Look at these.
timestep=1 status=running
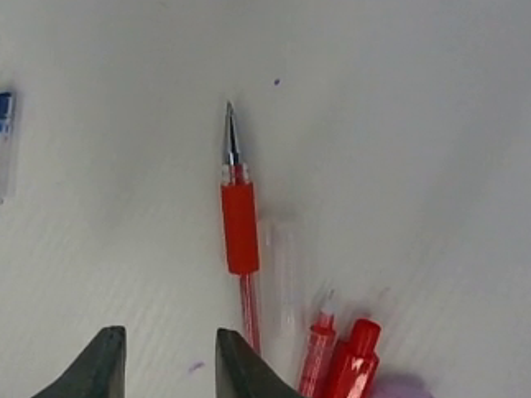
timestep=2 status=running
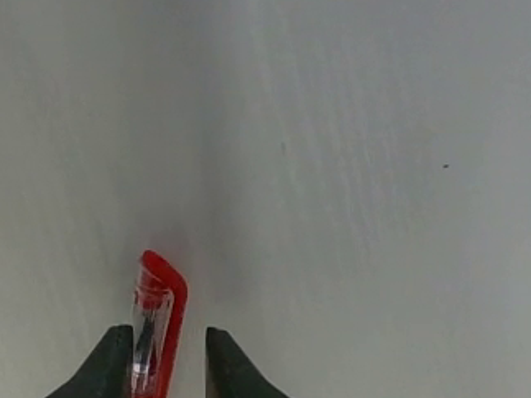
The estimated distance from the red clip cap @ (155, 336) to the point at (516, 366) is 105 millimeters.
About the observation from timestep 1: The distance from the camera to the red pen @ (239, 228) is 206 millimeters.
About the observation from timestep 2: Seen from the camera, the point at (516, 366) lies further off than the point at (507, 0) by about 33 millimeters.
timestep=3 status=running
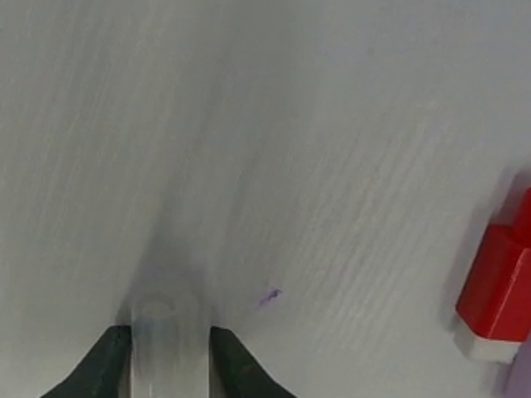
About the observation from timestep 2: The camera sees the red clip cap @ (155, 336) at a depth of 153 millimeters.
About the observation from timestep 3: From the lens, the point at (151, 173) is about 130 millimeters away.
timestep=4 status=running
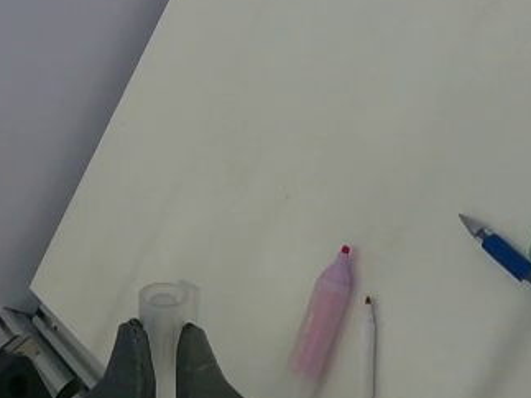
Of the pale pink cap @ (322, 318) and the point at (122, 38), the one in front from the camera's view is the pale pink cap @ (322, 318).
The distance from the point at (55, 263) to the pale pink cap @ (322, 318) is 374 millimeters.
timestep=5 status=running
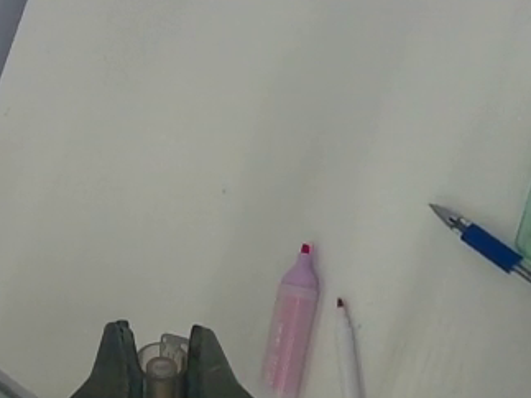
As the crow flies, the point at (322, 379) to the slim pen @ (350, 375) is 18 millimeters.
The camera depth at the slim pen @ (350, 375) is 353 millimeters.
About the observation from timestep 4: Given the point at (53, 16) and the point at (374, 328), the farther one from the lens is the point at (53, 16).
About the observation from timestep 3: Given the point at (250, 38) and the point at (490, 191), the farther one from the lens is the point at (490, 191).
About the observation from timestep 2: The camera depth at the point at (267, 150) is 153 millimeters.
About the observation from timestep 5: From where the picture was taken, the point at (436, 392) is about 331 millimeters away.
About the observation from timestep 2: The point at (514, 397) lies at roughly 193 millimeters from the camera.
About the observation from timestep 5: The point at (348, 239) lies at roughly 377 millimeters from the camera.
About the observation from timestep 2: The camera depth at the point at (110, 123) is 142 millimeters.
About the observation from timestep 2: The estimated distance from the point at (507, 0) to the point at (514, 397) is 109 millimeters.
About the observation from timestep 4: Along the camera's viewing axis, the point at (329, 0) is 530 millimeters out.
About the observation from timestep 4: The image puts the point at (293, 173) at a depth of 485 millimeters.
